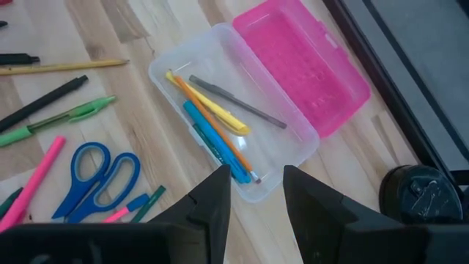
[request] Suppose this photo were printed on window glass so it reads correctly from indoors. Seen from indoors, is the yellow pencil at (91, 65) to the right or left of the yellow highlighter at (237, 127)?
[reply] Left
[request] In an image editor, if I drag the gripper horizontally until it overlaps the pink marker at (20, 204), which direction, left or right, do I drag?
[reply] Left
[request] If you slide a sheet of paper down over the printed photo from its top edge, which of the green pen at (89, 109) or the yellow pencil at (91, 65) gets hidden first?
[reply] The yellow pencil
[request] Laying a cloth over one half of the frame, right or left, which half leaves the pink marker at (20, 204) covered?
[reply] Left
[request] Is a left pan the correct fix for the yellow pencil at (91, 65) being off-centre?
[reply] Yes
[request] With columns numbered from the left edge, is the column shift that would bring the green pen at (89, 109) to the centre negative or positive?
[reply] Positive
